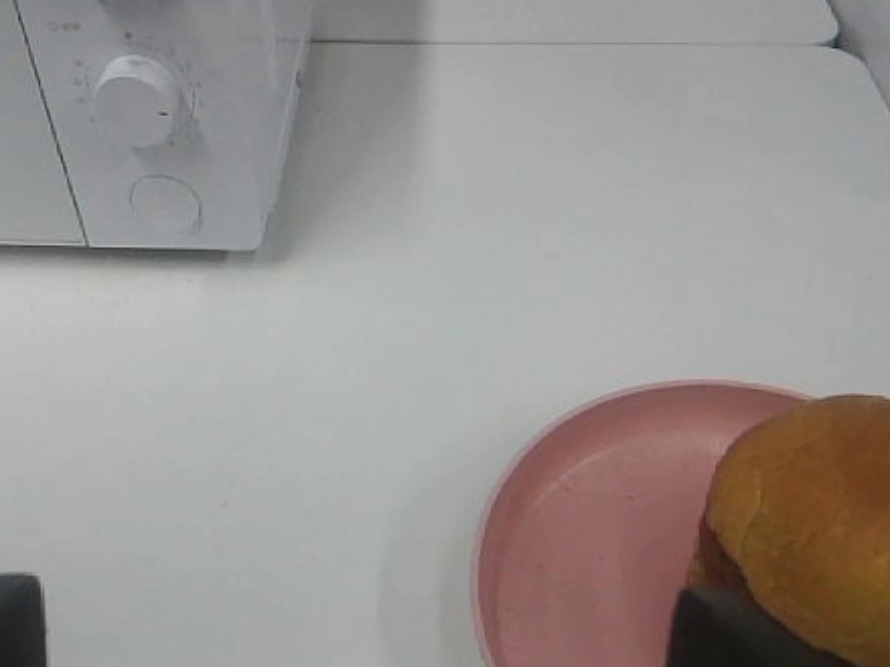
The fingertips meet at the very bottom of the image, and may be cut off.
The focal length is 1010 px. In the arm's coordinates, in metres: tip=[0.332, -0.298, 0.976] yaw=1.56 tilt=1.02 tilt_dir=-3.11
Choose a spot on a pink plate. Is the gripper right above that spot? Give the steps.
Pink plate: pixel (588, 568)
Spot straight below the gripper: below the picture
Offset right in the picture ≈ 0.076 m
Offset up in the picture ≈ 0.135 m
Picture right, in the arm's axes = (cos(yaw), sin(yaw)) = (cos(1.56), sin(1.56)) = (0.011, 1.000)
Picture up, in the arm's axes = (-sin(yaw), cos(yaw)) = (-1.000, 0.011)
Move = offset right · picture right + offset up · picture up = 0.076 · (0.011, 1.000) + 0.135 · (-1.000, 0.011) = (-0.134, 0.077) m
New position = tip + move = (0.332, -0.298) + (-0.134, 0.077) = (0.198, -0.221) m
Distance to move = √((-0.134)² + 0.077²) = 0.155 m
Lined up (within 0.02 m)? 0.155 ≥ 0.02, so no
